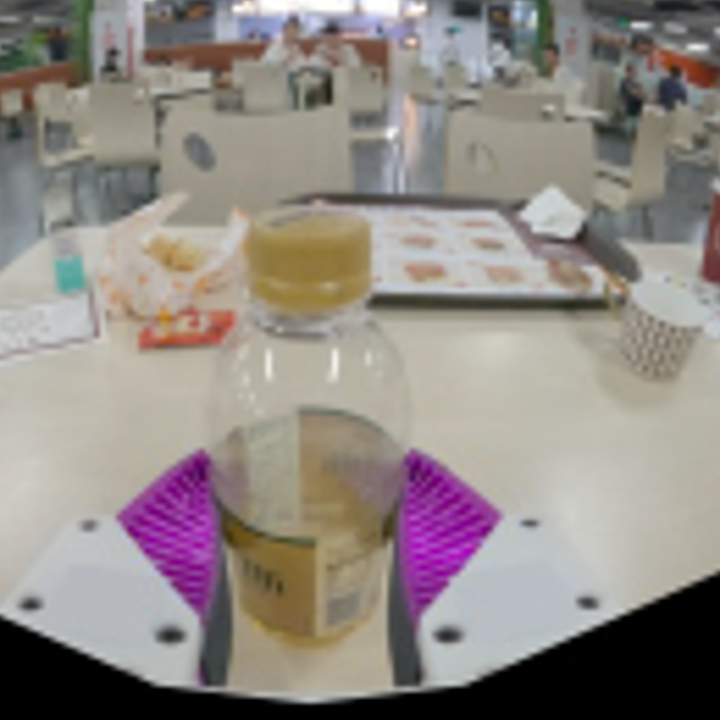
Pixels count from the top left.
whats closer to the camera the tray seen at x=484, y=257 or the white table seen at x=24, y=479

The white table.

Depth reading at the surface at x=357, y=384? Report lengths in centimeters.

9.8 cm.

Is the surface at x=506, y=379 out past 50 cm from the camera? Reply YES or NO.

NO.

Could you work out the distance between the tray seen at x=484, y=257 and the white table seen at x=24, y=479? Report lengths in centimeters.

49.1 cm.

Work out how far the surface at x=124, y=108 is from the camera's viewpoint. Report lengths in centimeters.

186.4 cm.

